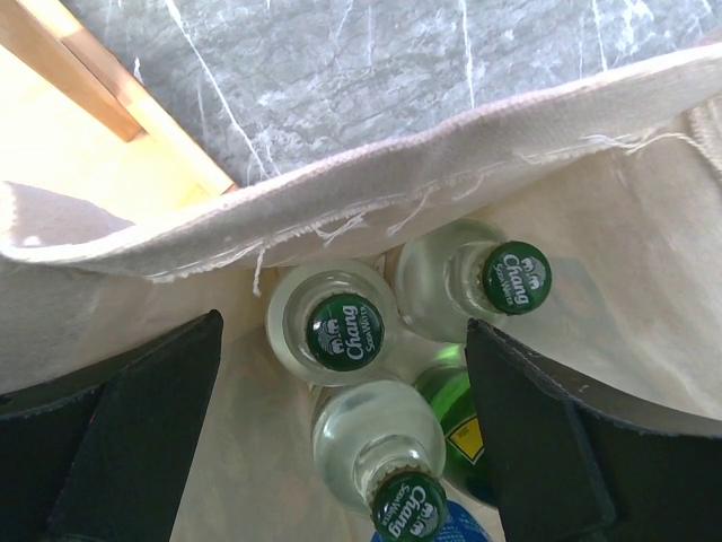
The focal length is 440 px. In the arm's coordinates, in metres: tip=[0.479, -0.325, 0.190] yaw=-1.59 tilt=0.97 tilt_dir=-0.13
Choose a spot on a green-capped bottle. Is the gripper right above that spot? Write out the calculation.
Green-capped bottle: at (332, 316)
Where the gripper would land: (342, 326)
Offset right in the image ≈ -0.003 m
Offset up in the image ≈ 0.004 m
Image right, in the arm's axes = (cos(yaw), sin(yaw)) = (cos(-1.59), sin(-1.59)) = (-0.019, -1.000)
Image up, in the arm's axes = (-sin(yaw), cos(yaw)) = (1.000, -0.019)
Move = offset right × image right + offset up × image up = -0.003 × (-0.019, -1.000) + 0.004 × (1.000, -0.019) = (0.004, 0.003) m
Goal = tip + move = (0.479, -0.325) + (0.004, 0.003) = (0.483, -0.322) m
Distance to move = √(0.004² + 0.003²) = 0.005 m
Lined up (within 0.02 m)? 0.005 < 0.02, so yes
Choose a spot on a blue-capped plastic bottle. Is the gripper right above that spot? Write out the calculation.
Blue-capped plastic bottle: at (463, 525)
Where the gripper would land: (342, 326)
Offset right in the image ≈ 0.065 m
Offset up in the image ≈ -0.093 m
Image right, in the arm's axes = (cos(yaw), sin(yaw)) = (cos(-1.59), sin(-1.59)) = (-0.019, -1.000)
Image up, in the arm's axes = (-sin(yaw), cos(yaw)) = (1.000, -0.019)
Move = offset right × image right + offset up × image up = 0.065 × (-0.019, -1.000) + (-0.093) × (1.000, -0.019) = (-0.094, -0.063) m
Goal = tip + move = (0.479, -0.325) + (-0.094, -0.063) = (0.385, -0.388) m
Distance to move = √((-0.094)² + (-0.063)²) = 0.113 m
Lined up (within 0.02 m)? 0.113 ≥ 0.02, so no
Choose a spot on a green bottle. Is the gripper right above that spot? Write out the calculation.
Green bottle: at (445, 386)
Where the gripper would land: (342, 326)
Offset right in the image ≈ 0.078 m
Offset up in the image ≈ -0.041 m
Image right, in the arm's axes = (cos(yaw), sin(yaw)) = (cos(-1.59), sin(-1.59)) = (-0.019, -1.000)
Image up, in the arm's axes = (-sin(yaw), cos(yaw)) = (1.000, -0.019)
Move = offset right × image right + offset up × image up = 0.078 × (-0.019, -1.000) + (-0.041) × (1.000, -0.019) = (-0.042, -0.077) m
Goal = tip + move = (0.479, -0.325) + (-0.042, -0.077) = (0.437, -0.402) m
Distance to move = √((-0.042)² + (-0.077)²) = 0.088 m
Lined up (within 0.02 m)? 0.088 ≥ 0.02, so no
